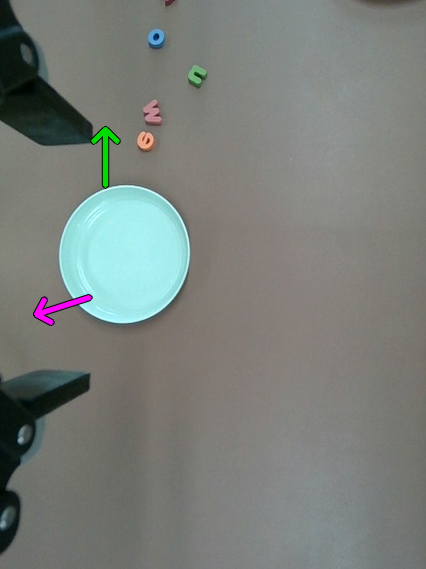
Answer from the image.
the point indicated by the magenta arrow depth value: 598 mm.
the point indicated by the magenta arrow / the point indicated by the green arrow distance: 305 mm.
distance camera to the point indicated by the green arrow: 595 mm.
